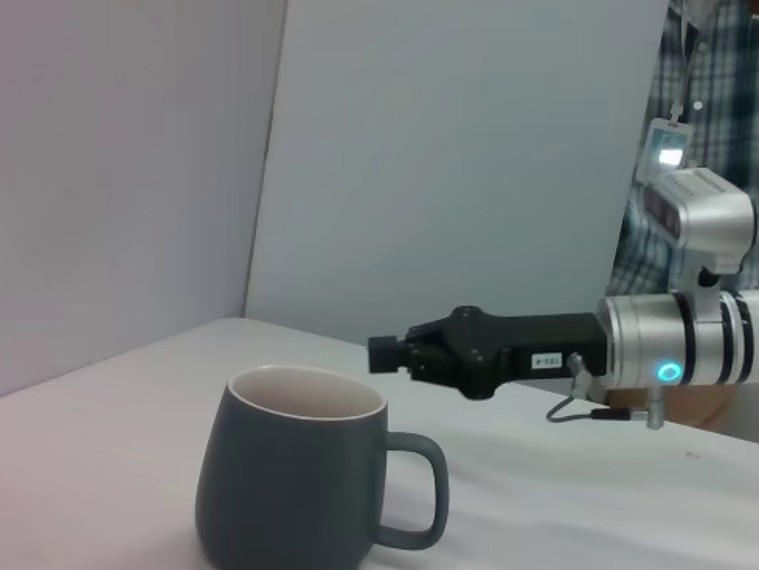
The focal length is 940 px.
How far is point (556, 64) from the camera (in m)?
0.921
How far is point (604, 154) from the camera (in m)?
0.944
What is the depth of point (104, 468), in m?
0.544
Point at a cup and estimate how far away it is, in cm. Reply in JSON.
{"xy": [291, 497], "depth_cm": 44.6}
